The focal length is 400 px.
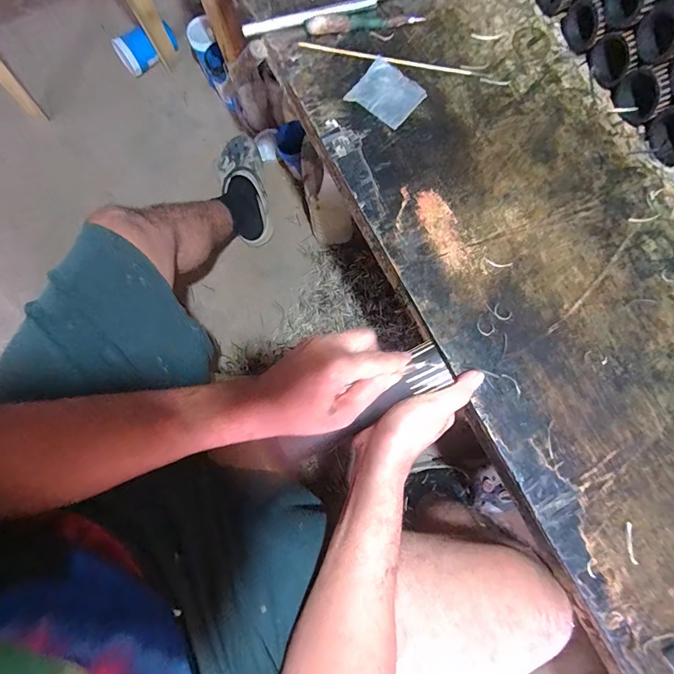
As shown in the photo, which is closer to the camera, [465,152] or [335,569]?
[335,569]

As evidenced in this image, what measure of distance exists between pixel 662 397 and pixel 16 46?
1604 mm

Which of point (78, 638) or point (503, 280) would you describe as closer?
point (78, 638)

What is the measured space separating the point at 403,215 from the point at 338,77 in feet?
0.614

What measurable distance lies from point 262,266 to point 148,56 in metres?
0.726

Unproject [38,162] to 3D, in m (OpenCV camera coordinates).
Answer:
(-0.801, -0.469, 1.082)

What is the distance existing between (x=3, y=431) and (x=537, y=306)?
1.539 ft

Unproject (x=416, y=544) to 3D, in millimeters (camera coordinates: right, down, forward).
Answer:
(81, 210, 412)

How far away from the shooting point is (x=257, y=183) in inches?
37.43

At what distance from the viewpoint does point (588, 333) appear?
40.2 cm

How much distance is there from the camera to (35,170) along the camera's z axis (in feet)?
3.556

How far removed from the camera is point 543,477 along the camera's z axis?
1.230ft

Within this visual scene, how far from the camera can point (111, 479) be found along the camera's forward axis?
33.1 centimetres

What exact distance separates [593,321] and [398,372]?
213mm

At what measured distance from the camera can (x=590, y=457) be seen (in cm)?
37.7

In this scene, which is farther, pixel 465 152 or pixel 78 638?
pixel 465 152

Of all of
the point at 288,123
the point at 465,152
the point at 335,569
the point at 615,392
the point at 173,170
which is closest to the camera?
the point at 335,569

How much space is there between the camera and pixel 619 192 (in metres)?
0.435

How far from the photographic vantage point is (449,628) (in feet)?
1.152

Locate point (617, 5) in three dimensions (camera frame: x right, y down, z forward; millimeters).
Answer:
(288, -341, 411)

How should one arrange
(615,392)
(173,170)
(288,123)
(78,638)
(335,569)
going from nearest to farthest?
1. (78,638)
2. (335,569)
3. (615,392)
4. (288,123)
5. (173,170)

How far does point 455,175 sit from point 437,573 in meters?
0.403

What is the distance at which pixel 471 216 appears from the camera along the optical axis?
0.430 m
